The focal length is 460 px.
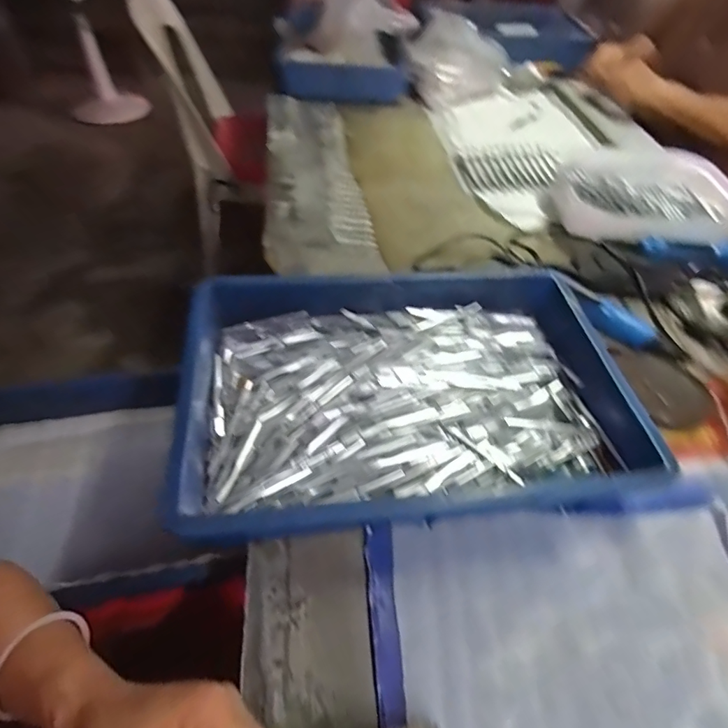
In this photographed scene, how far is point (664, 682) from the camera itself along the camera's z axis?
1.202 feet

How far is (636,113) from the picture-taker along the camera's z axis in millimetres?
1093

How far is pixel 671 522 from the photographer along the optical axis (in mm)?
441

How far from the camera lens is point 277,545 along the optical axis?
40.4cm

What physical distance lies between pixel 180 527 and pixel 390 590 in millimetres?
179

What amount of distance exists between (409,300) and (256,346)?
0.629ft

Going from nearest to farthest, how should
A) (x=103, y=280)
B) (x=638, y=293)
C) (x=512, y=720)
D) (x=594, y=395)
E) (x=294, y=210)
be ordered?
(x=512, y=720)
(x=594, y=395)
(x=638, y=293)
(x=294, y=210)
(x=103, y=280)

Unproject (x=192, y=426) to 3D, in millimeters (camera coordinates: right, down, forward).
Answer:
(-163, 59, 437)

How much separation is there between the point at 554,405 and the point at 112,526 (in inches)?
21.23

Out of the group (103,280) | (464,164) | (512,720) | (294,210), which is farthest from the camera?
(103,280)

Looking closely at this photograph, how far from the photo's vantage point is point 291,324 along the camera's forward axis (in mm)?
550

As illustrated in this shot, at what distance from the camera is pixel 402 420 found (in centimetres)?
46.7

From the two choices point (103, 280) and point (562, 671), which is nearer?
point (562, 671)

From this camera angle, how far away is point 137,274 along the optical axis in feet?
5.925

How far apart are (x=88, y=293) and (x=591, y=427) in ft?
6.126

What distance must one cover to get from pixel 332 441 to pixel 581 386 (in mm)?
281

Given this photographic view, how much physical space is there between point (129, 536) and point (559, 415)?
514 millimetres

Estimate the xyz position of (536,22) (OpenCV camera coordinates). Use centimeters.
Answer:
(59.8, -118.6, 160.1)

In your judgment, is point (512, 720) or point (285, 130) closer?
point (512, 720)

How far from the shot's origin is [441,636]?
36.8 cm

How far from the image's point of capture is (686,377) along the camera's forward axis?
21.27 inches

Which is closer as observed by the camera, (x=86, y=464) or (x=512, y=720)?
(x=512, y=720)

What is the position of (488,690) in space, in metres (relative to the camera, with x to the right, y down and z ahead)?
(0.095, 0.250, 0.353)
